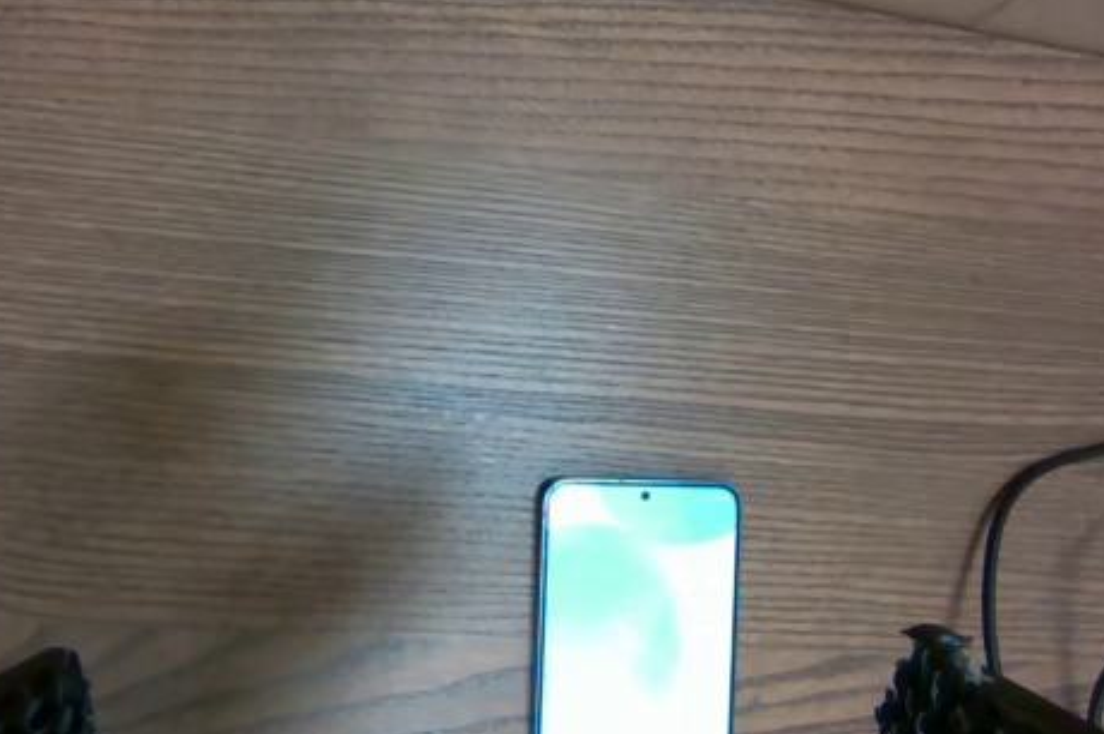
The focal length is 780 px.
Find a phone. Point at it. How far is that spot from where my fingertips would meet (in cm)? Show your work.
Where the fingertips would meet: at (460, 691), depth ≈ 9.5 cm
Phone: at (639, 536), depth ≈ 28.0 cm
Ahead = object depth - fingertip depth = 28.0 - 9.5 = 18.5 cm
Right of the fingertips ≈ 6.2 cm
Down from the fingertips ≈ 0.9 cm
Distance = sqrt(ahead^2 + right^2 + down^2) = sqrt(18.5^2 + 6.2^2 + 0.9^2) = 19.5 cm
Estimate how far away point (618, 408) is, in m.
0.288
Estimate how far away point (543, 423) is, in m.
0.284
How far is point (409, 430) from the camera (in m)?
0.276
